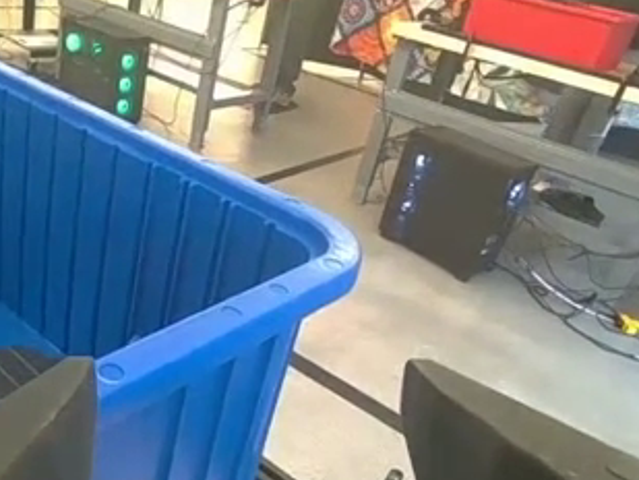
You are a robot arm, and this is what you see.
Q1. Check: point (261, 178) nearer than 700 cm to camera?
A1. yes

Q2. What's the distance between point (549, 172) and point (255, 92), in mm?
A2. roughly 1720 mm

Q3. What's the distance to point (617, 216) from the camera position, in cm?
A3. roughly 314.4 cm

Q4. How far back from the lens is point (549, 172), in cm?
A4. roughly 301.4 cm

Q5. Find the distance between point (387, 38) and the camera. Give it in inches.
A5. roughly 229.0 in

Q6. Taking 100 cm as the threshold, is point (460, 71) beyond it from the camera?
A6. yes

